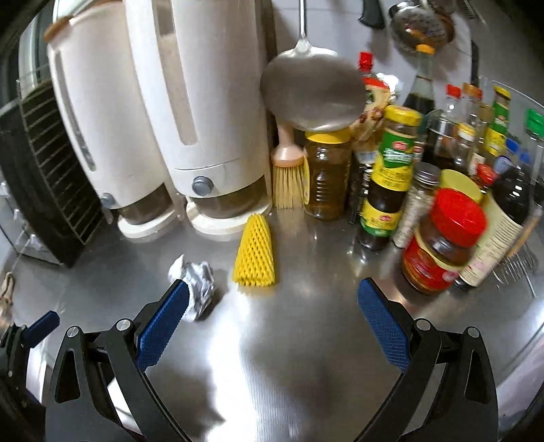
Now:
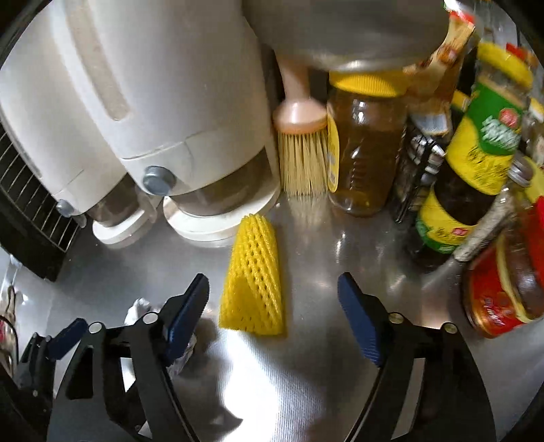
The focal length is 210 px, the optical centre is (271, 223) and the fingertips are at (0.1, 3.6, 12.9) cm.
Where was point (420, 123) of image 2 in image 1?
[360, 157]
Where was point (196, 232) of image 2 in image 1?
[214, 227]
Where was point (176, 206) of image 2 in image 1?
[198, 211]
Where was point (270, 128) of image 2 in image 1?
[268, 162]
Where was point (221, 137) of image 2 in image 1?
[243, 164]
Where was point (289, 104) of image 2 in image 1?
[281, 148]
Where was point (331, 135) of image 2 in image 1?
[305, 168]
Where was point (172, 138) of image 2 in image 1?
[217, 161]
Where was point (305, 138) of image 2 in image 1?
[289, 170]
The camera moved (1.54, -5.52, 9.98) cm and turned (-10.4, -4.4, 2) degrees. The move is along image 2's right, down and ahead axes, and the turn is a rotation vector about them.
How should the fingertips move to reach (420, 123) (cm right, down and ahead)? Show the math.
In image 1: (360, 157)
Lens distortion: too large to triangulate
Depth by eye ≈ 11.6 cm
Right of the camera ≈ 11.4 cm
Down from the camera ≈ -7.7 cm
Offset = (right, down, depth) - fingertips = (11.4, -7.7, 11.6) - (0.1, 3.6, 12.9) = (11.3, -11.3, -1.3) cm
Is that point where the fingertips would close? no
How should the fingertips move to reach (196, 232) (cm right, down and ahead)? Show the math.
In image 1: (214, 227)
Lens distortion: small
Without the rotation = (214, 227) rotated by (10.4, 4.4, -2) degrees = (230, 191)
Parallax in y = 191 - 232 = -41 px
Pixels from centre = 191 - 223 = -32 px
Depth = (focal length · move down - pixels from centre · move ahead) / parallax = (210 · (-5.52) - (-32) · 9.98) / (-41) = (-1159.2 - (-319.36)) / (-41) = -839.84 / (-41) = 20.5 cm
Right of the camera ≈ -7.7 cm
Down from the camera ≈ 0.9 cm
Offset = (right, down, depth) - fingertips = (-7.7, 0.9, 20.5) - (0.1, 3.6, 12.9) = (-7.8, -2.7, 7.6) cm
Is that point where the fingertips would close? no
